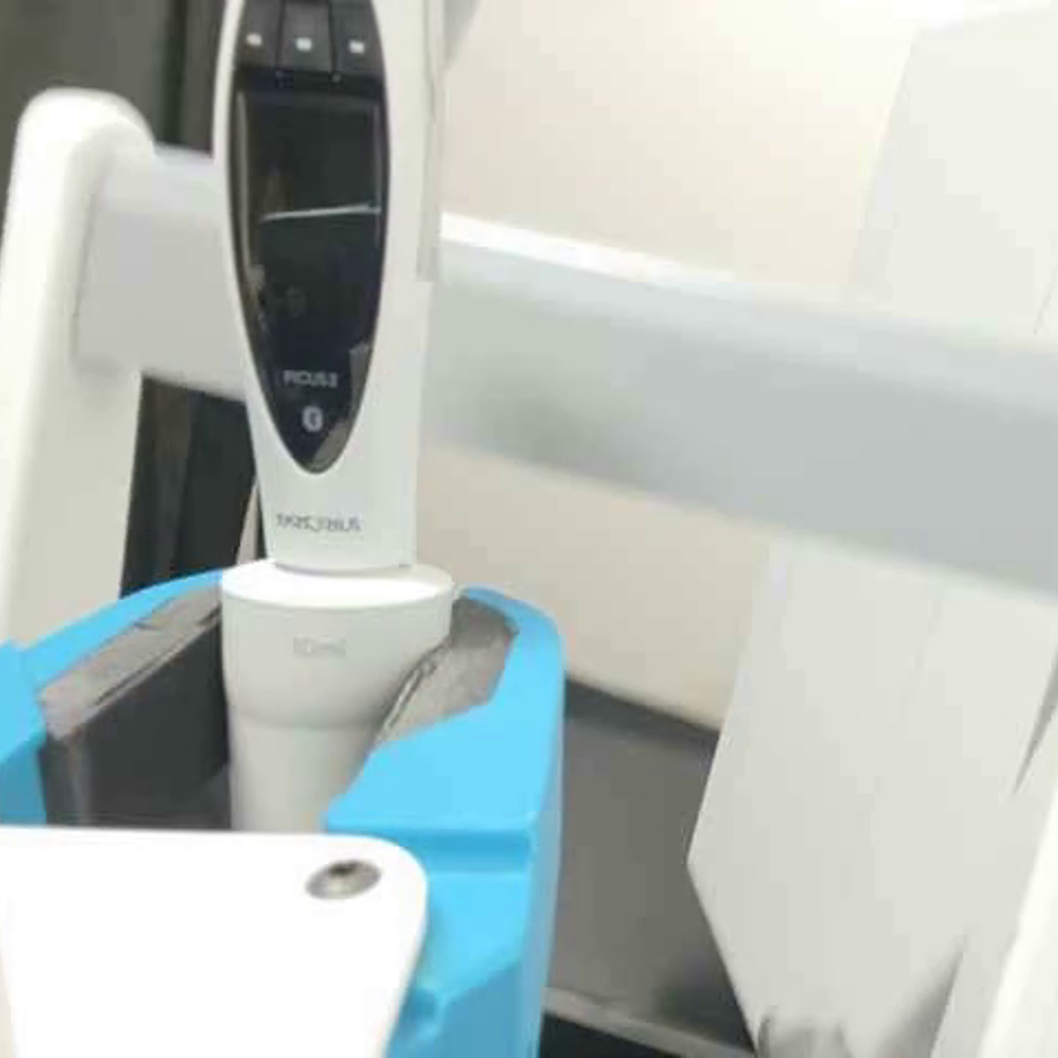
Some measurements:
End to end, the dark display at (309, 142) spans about 4 cm.
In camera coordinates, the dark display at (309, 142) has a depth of 10 cm.
